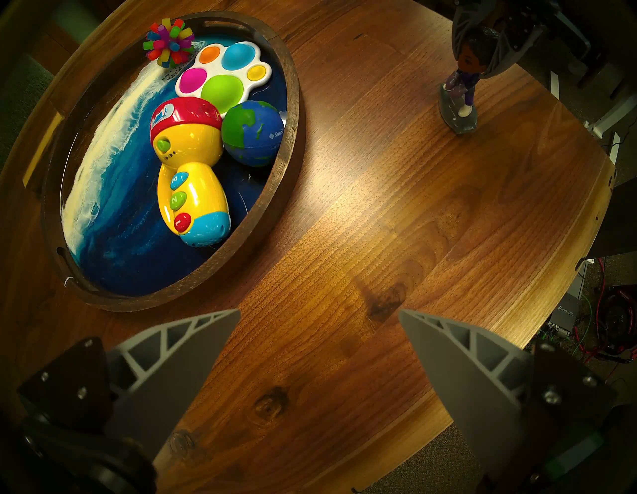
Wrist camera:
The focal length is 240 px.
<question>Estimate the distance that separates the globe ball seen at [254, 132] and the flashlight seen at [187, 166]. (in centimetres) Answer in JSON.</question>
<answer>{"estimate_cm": 7.5}</answer>
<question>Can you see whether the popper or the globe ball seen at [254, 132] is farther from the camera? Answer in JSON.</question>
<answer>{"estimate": "popper"}</answer>
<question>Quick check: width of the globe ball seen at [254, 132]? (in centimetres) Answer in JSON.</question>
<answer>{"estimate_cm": 5.7}</answer>
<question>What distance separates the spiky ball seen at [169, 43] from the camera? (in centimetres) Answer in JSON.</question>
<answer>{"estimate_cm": 26.3}</answer>
